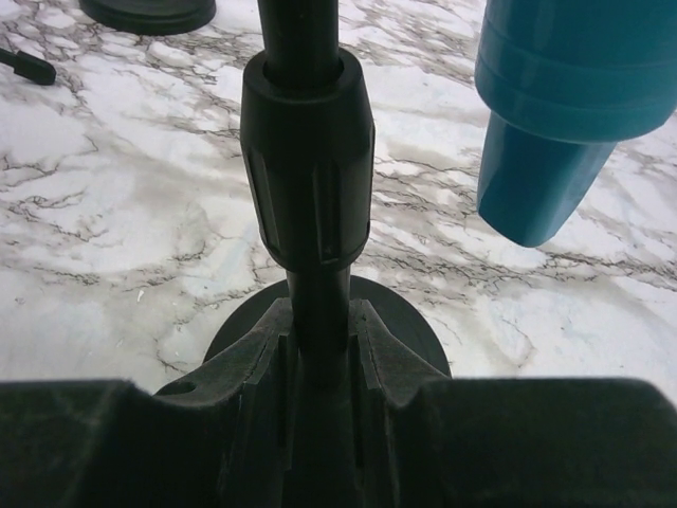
When pixel column 395, row 21 and pixel column 212, row 119 are compared by camera distance, the farther is pixel column 395, row 21.
When pixel column 232, row 363 and pixel column 510, row 339 are compared by camera distance, the farther is pixel column 510, row 339.
When pixel column 372, row 55 and pixel column 610, row 247 are compared by camera distance, the farther is pixel column 372, row 55.
